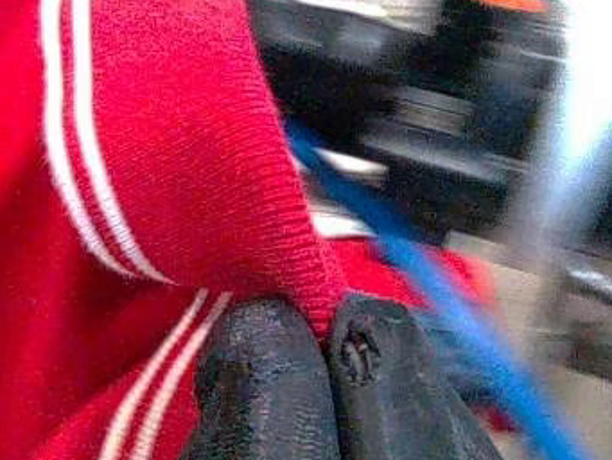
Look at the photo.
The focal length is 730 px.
[request] distance from camera to pixel x=164, y=78 (millimeters)? No need to be exact. Answer in JSON.
[reply] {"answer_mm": 93}
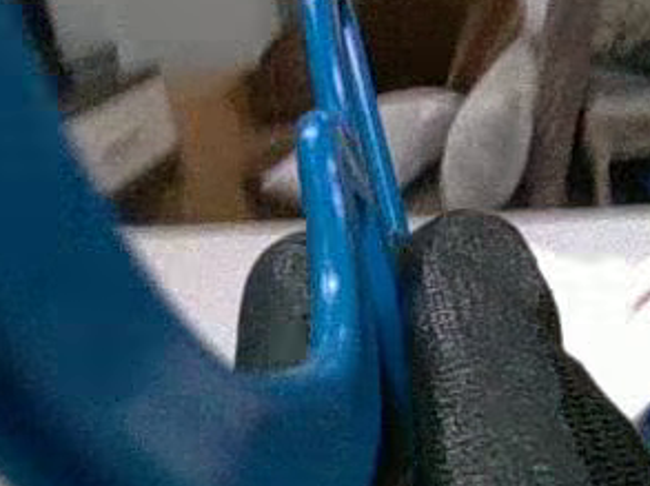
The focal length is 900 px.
[request] distance from camera to pixel x=440, y=353 (millimeters)? No need to be exact. Answer in JSON.
[reply] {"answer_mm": 67}
